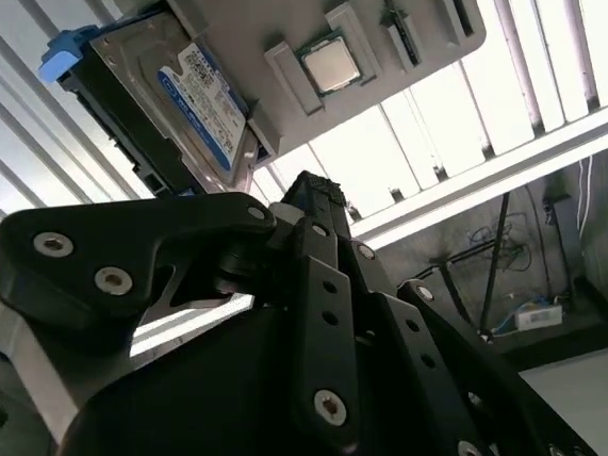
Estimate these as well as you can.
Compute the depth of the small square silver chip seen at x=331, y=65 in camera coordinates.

roughly 291 mm

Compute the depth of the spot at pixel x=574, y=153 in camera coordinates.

roughly 345 mm

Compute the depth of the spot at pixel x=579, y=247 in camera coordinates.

roughly 1356 mm

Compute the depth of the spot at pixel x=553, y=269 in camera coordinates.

roughly 1450 mm

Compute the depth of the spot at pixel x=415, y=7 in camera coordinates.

roughly 279 mm

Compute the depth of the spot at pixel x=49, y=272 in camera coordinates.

roughly 66 mm

